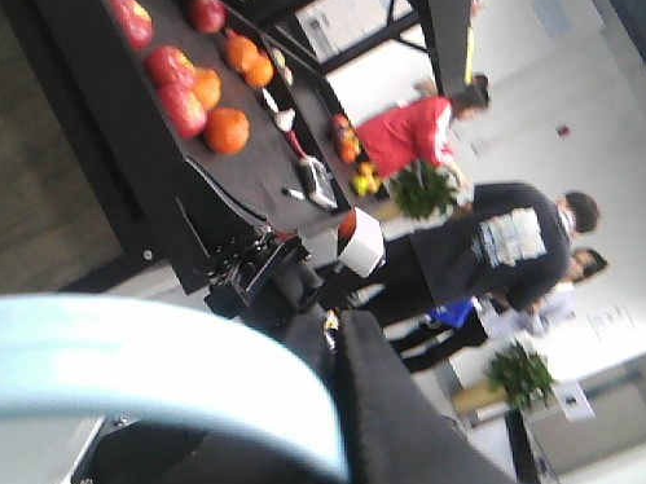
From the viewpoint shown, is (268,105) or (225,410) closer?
(225,410)

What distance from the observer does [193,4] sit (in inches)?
65.50

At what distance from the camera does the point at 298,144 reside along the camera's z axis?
83.30 inches

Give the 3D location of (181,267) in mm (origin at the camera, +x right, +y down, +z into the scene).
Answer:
(-228, 41, 1047)

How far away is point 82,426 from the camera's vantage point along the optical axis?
17.17 inches

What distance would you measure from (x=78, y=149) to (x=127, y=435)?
75.4cm

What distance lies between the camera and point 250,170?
60.57 inches

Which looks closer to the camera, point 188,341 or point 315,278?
point 188,341

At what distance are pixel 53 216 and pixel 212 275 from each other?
0.751 m

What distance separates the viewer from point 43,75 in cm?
105.9

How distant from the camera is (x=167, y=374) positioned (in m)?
0.063

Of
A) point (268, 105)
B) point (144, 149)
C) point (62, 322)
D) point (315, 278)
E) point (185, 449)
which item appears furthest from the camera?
point (268, 105)

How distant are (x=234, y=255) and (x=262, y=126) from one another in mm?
1450

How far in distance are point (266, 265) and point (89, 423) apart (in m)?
0.155

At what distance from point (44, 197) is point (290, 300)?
772 millimetres

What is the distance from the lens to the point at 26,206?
1.108 metres

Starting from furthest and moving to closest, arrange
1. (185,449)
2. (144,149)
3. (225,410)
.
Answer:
(144,149) > (185,449) > (225,410)

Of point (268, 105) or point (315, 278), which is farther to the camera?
point (268, 105)

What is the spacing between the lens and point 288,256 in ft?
1.562

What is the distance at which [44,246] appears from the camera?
1.112 m

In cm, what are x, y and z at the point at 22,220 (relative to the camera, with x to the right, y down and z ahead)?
(-51.5, -3.8, 111.4)

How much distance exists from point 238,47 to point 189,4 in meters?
0.200

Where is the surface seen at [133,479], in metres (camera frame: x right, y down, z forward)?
(-0.119, 0.149, 0.421)
